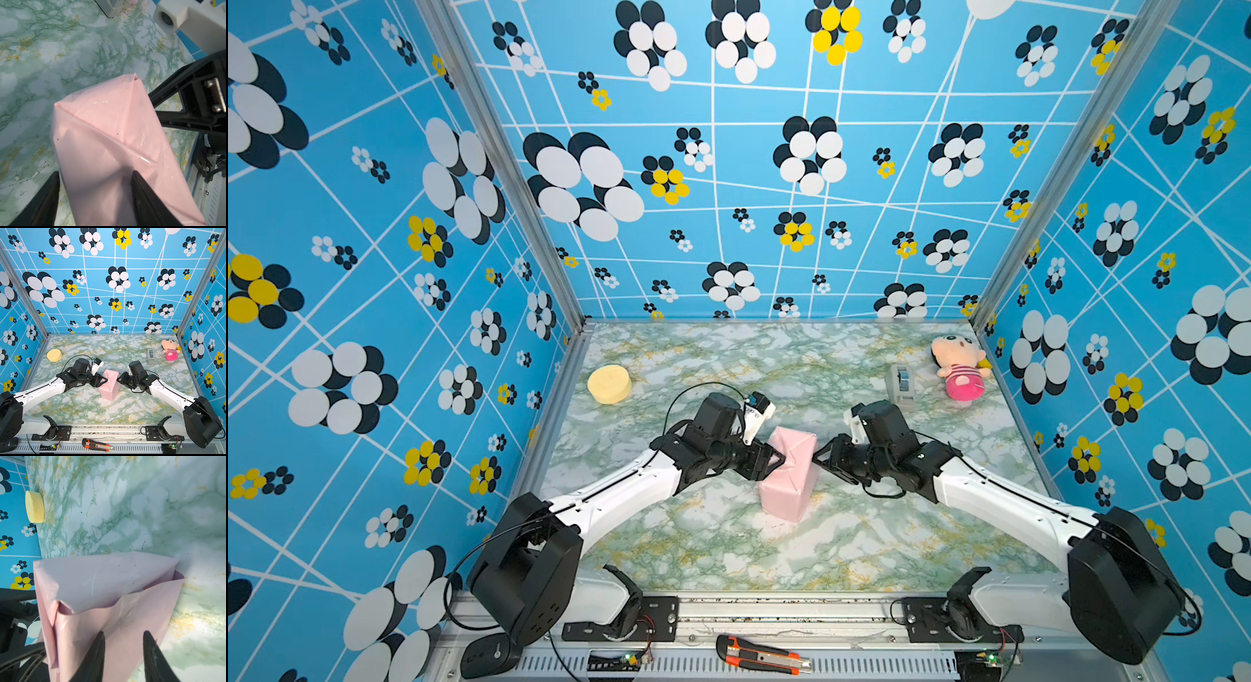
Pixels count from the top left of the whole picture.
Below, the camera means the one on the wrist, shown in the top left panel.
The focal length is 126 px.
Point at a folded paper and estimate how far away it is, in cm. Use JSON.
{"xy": [101, 141], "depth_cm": 9.2}
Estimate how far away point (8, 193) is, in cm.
16.0
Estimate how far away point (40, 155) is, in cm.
18.6
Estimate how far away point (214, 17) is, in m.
0.115
